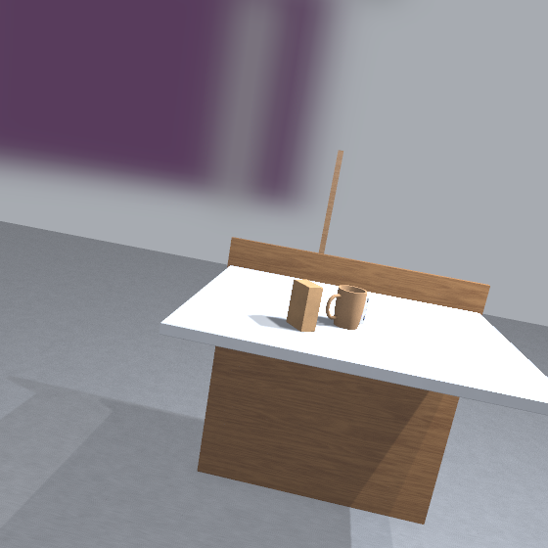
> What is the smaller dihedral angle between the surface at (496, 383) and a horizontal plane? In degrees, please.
about 0°
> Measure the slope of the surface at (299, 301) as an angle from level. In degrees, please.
about 90°
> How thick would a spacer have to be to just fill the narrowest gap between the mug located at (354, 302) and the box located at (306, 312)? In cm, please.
about 4.5 centimeters
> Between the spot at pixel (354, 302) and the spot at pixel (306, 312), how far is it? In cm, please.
about 14.6 centimeters
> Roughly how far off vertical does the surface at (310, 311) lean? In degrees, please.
about 1°
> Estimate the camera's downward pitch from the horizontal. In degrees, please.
about 13°
